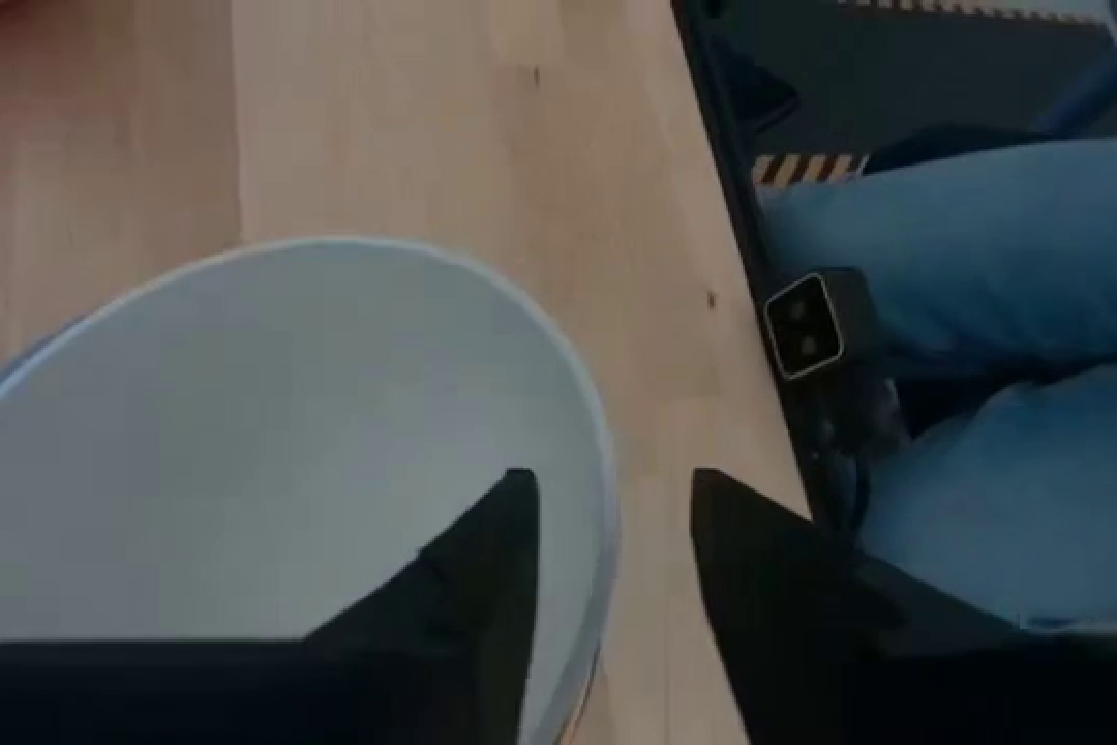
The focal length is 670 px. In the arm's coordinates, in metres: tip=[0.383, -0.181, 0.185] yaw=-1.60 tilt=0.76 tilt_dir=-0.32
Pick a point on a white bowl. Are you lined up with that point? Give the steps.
White bowl: at (214, 458)
Where the gripper would land if lowered straight down: (469, 584)
Offset right in the image ≈ -0.083 m
Offset up in the image ≈ 0.023 m
Image right, in the arm's axes = (cos(yaw), sin(yaw)) = (cos(-1.60), sin(-1.60)) = (-0.029, -1.000)
Image up, in the arm's axes = (-sin(yaw), cos(yaw)) = (1.000, -0.029)
Move = offset right × image right + offset up × image up = -0.083 × (-0.029, -1.000) + 0.023 × (1.000, -0.029) = (0.025, 0.082) m
Goal = tip + move = (0.383, -0.181) + (0.025, 0.082) = (0.408, -0.099) m
Distance to move = √(0.025² + 0.082²) = 0.086 m
Lined up (within 0.02 m)? 0.086 ≥ 0.02, so no
